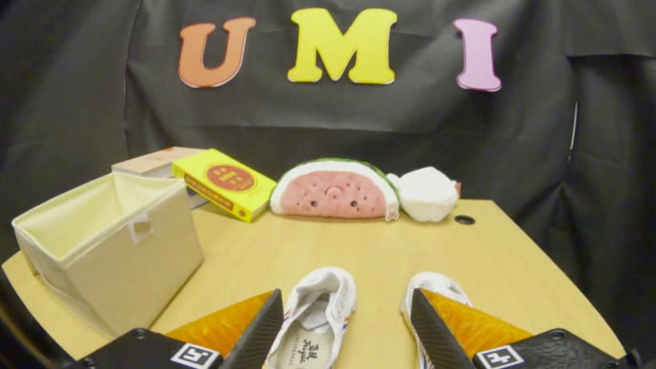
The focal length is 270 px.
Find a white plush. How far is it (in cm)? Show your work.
Location: (428, 194)
Edge pixels: (399, 201), (459, 189)
Span in pixels = √((459 − 399)² + (201 − 189)²) = 61 px
Physical span ≈ 14.6 cm
Distance = focal length × physical span ÷ span in pixels = 270 × 14.6 ÷ 61 = 64.6 cm
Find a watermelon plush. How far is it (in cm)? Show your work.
Location: (333, 189)
Edge pixels: (277, 185), (396, 193)
Span in pixels = √((396 − 277)² + (193 − 185)²) = 119 px
Physical span ≈ 27.3 cm
Distance = focal length × physical span ÷ span in pixels = 270 × 27.3 ÷ 119 = 61.9 cm
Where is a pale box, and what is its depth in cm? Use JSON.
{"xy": [152, 160], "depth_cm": 60.2}
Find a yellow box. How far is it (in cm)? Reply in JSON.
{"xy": [225, 184], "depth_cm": 60.5}
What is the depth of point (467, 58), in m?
0.777
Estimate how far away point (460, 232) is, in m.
0.575
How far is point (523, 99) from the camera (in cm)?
79.8
